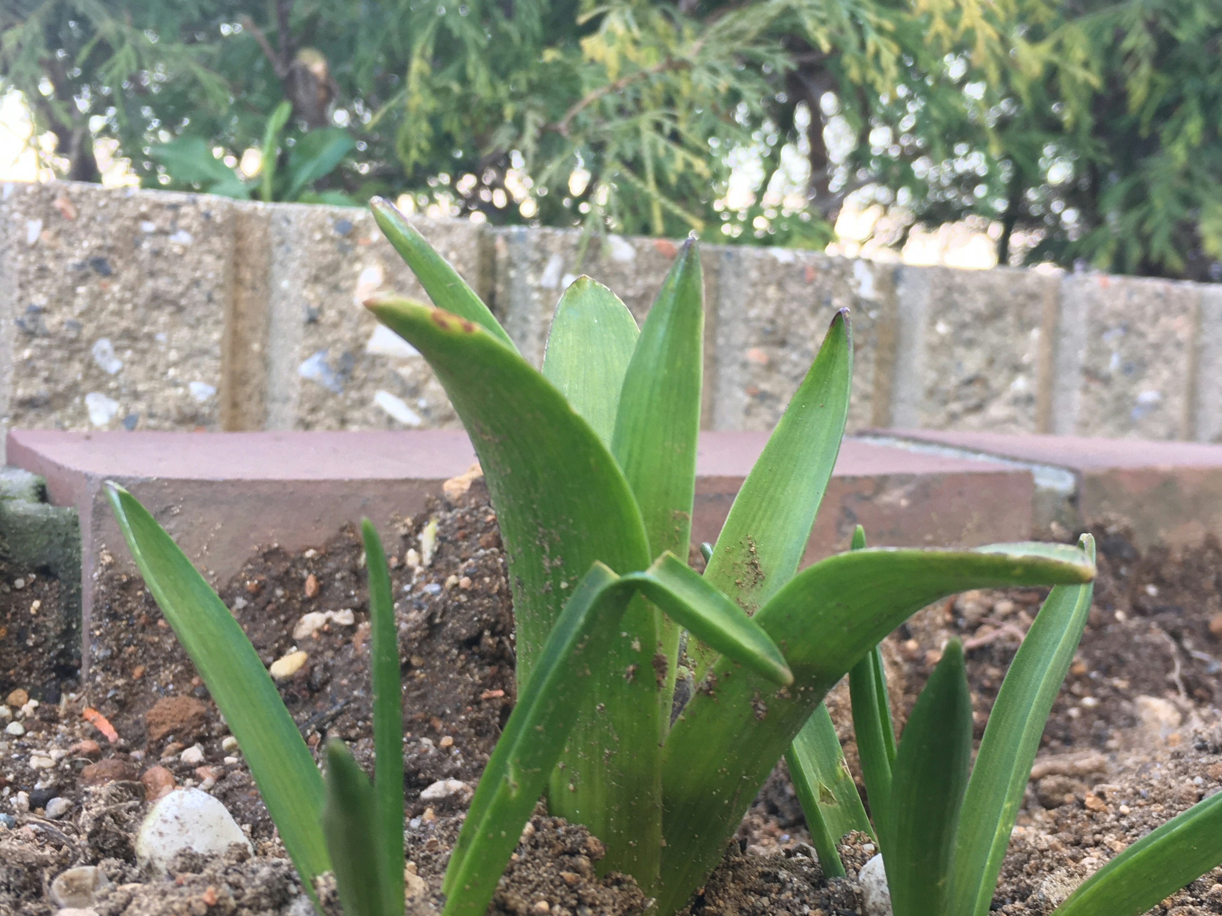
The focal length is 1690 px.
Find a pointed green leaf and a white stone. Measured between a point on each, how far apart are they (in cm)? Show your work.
Pointed green leaf: pixel (554, 557), depth ≈ 30.3 cm
White stone: pixel (185, 827), depth ≈ 35.6 cm
Difference across the image ≈ 10.1 cm
Depth difference = 35.6 - 30.3 = 5.3 cm
Straight-line distance = √(difference across the image² + depth difference²) = √(10.1² + 5.3²) = 11.4 cm
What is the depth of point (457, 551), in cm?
47.3
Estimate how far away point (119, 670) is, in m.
0.452
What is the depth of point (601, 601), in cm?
26.7
